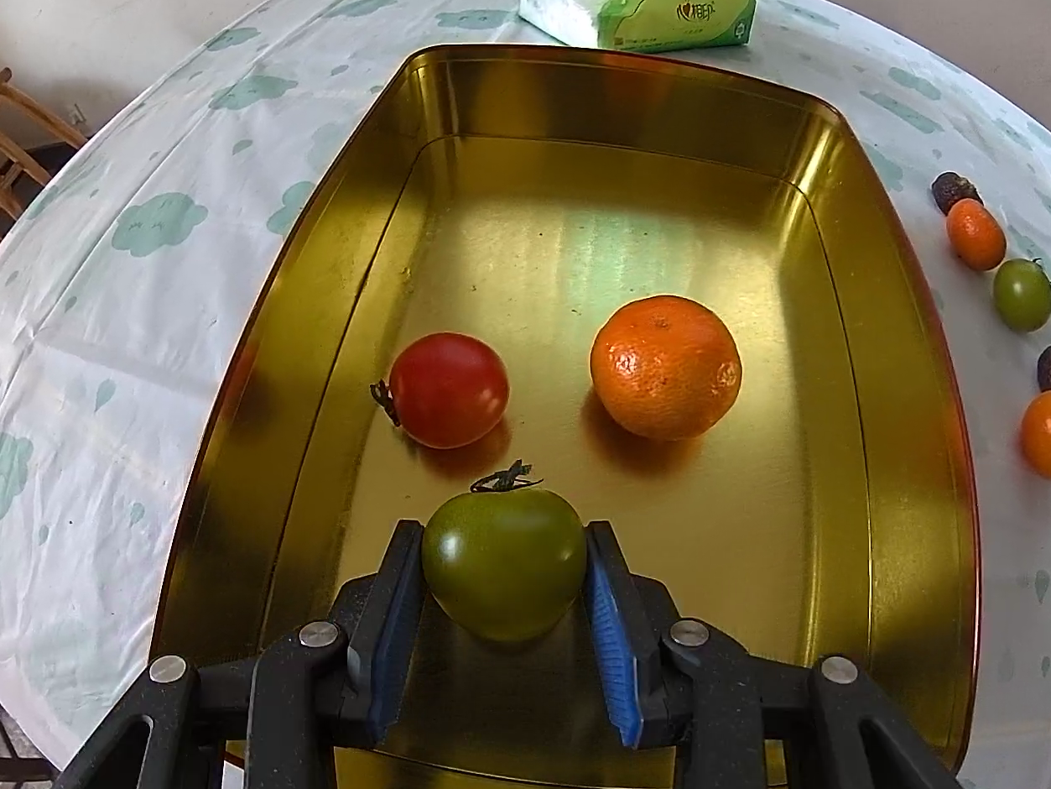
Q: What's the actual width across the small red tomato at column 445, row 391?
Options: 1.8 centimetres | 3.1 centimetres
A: 3.1 centimetres
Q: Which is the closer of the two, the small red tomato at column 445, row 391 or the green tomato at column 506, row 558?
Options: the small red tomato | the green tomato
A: the green tomato
